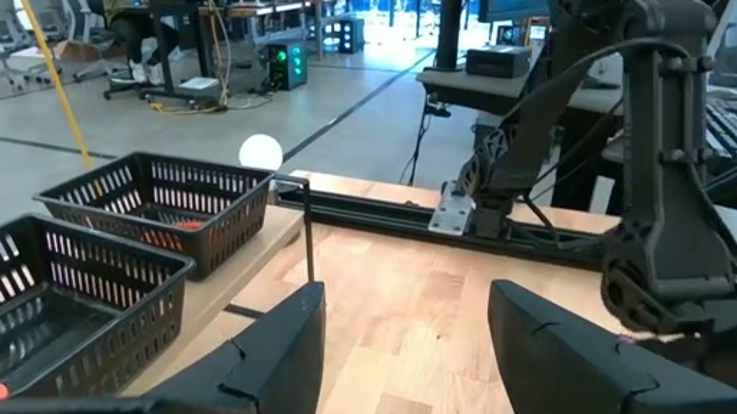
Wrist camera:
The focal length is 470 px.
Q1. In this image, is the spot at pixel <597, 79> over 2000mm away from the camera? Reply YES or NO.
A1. NO

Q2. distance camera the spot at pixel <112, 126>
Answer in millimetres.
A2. 3808mm

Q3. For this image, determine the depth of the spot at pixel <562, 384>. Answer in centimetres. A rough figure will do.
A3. 7cm

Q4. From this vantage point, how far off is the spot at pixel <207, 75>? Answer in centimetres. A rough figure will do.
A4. 462cm

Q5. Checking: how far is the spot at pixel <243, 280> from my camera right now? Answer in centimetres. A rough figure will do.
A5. 36cm

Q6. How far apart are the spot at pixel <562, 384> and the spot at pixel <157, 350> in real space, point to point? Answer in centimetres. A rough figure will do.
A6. 26cm

